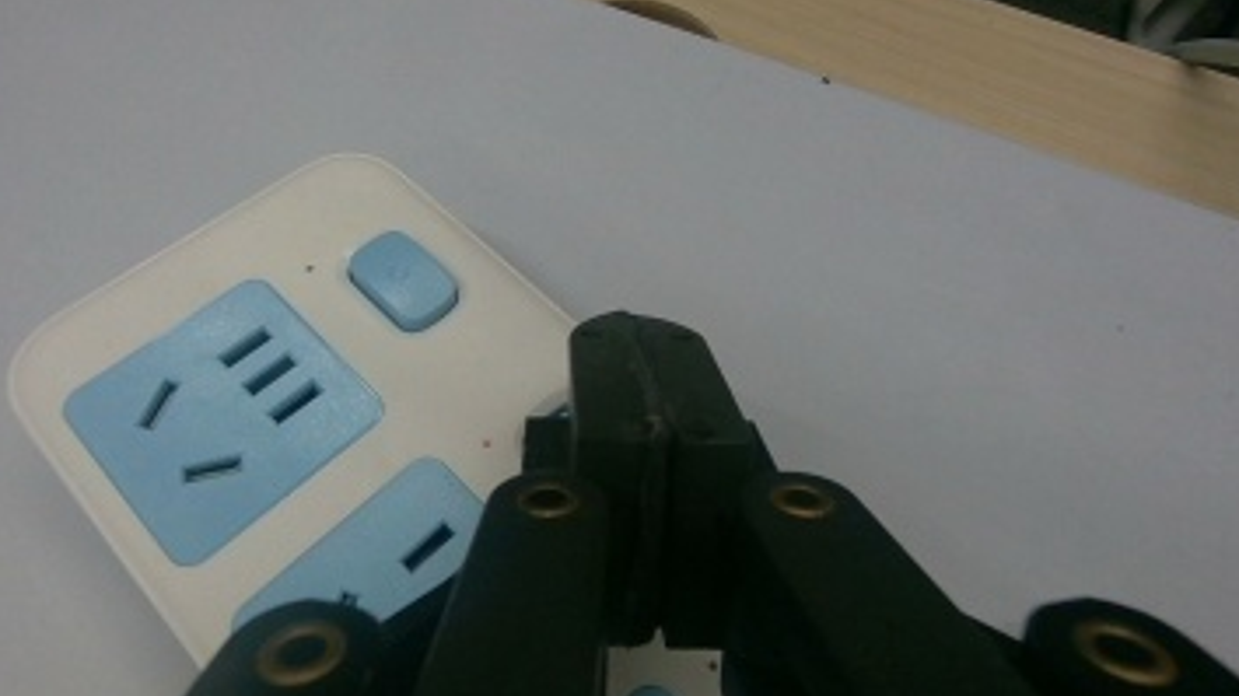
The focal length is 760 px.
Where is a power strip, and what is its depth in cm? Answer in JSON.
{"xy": [278, 396], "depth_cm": 11.1}
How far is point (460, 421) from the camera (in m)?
0.111
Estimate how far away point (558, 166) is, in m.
0.179
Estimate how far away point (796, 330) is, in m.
0.159
